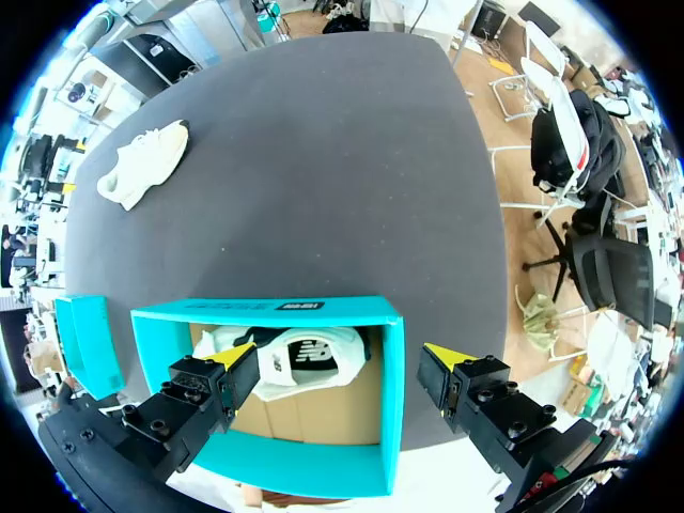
Tell me the distance from the camera to the surface at 184,228.
A. 0.365 m
B. 0.166 m
C. 0.076 m
=> A
How far back from the lens is the surface at 226,403?
A. 0.044 m
B. 0.109 m
C. 0.028 m
D. 0.069 m
=> D
Tell me the distance from the viewpoint to the surface at 373,98.
A. 0.196 m
B. 0.112 m
C. 0.344 m
=> C
So how far is the surface at 320,376 from the surface at 275,224?
A. 0.238 m
B. 0.121 m
=> A
how far is the surface at 226,403 from the surface at 294,403 in real life
A. 0.331 m
B. 0.619 m
=> A
Can you tell how far the surface at 468,200 is from the camera?
A. 0.330 m
B. 0.599 m
C. 0.181 m
D. 0.100 m
=> A
The surface at 320,376: less than 0.2 m from camera?
A. Yes
B. No
=> B
Distance of the surface at 275,224 from the lens?
A. 0.351 m
B. 0.555 m
C. 0.879 m
D. 0.222 m
=> A
